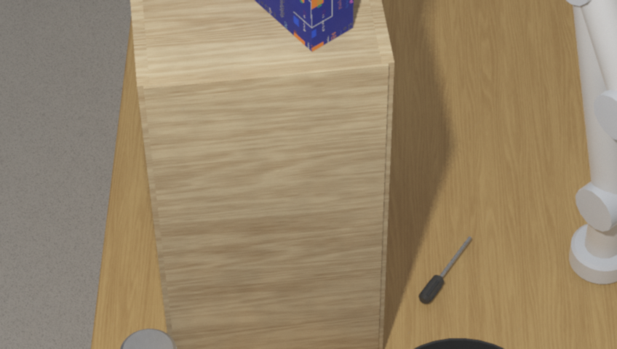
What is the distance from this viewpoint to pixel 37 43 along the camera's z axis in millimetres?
3400

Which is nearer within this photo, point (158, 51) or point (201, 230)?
point (158, 51)

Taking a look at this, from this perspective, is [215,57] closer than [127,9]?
Yes

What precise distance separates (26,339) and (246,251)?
1.090m

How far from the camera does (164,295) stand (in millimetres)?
2015

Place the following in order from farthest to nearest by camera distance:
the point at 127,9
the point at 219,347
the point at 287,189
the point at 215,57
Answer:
the point at 127,9
the point at 219,347
the point at 287,189
the point at 215,57

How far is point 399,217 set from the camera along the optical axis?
7.557ft

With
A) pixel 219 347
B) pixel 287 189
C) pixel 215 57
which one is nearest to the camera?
pixel 215 57

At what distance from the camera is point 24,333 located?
9.732 feet

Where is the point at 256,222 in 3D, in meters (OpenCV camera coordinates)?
(-0.057, 0.052, 1.927)

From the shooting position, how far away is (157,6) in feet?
5.963

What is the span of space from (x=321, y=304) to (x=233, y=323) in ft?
0.345

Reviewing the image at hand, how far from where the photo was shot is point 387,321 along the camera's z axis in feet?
7.207

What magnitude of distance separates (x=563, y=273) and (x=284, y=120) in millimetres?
588

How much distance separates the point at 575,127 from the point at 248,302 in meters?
0.602

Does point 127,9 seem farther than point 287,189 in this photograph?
Yes

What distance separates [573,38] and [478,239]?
39.2cm

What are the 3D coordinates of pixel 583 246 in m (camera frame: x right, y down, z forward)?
(0.346, 0.091, 2.225)

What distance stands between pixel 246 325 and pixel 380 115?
14.92 inches

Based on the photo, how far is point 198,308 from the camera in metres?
2.036

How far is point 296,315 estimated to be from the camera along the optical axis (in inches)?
81.46

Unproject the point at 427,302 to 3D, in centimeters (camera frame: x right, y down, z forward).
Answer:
(14.8, 16.0, 220.5)

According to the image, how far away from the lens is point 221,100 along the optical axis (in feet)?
5.811
